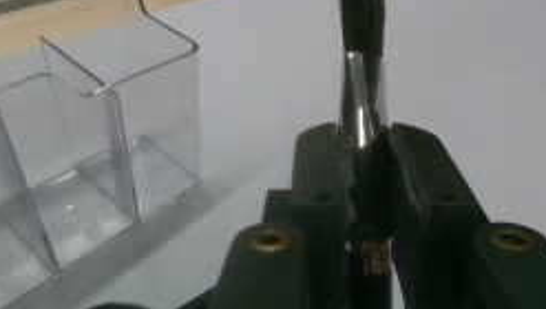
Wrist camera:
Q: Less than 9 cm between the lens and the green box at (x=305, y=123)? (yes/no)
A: green box not visible
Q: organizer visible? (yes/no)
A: yes
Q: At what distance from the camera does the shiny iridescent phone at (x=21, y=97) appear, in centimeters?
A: shiny iridescent phone not found
